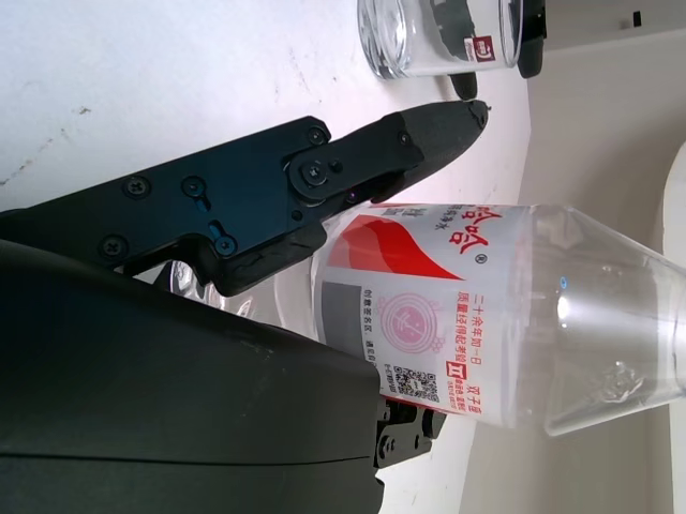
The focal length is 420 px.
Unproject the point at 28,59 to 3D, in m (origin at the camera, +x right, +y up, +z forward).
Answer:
(-0.085, 0.052, 0.110)

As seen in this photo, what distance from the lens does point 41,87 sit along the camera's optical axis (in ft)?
0.37

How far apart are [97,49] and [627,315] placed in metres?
0.16

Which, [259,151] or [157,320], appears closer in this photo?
[157,320]

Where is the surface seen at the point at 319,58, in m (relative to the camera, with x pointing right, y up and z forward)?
(-0.017, 0.104, 0.218)

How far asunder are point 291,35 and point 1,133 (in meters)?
0.13

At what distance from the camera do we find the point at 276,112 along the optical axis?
193 mm

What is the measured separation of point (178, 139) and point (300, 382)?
0.11m

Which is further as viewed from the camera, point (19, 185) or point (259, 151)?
point (19, 185)

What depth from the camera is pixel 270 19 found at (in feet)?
0.60

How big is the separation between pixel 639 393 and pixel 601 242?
0.122 feet

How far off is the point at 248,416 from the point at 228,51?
0.495ft

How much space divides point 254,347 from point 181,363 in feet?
0.04

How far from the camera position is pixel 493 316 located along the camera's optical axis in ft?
0.32

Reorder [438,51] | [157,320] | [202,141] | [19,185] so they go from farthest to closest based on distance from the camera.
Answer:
[438,51] > [202,141] > [19,185] > [157,320]

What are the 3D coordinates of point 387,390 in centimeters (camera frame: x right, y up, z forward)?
(1.0, -3.7, 11.9)

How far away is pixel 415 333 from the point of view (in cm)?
10.7

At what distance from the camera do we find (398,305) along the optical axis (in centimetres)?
10.8

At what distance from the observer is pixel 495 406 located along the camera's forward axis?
0.11 metres

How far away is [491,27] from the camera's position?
0.755ft

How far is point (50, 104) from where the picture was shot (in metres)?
0.12

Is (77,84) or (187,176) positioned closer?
(187,176)

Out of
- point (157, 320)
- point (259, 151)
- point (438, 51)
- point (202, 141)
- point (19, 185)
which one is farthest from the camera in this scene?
point (438, 51)
